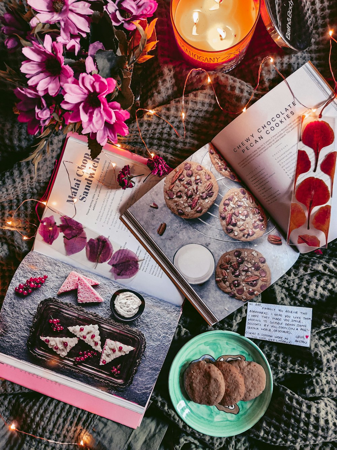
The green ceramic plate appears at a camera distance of 54.1cm.
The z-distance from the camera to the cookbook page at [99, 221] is 55.9cm.
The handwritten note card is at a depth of 56.0cm.
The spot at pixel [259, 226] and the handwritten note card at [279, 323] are 13.5cm apart.
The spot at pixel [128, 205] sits 56.3cm from the camera.
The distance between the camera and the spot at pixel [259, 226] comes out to 54.1cm.
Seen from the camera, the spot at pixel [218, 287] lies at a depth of 55.0cm.
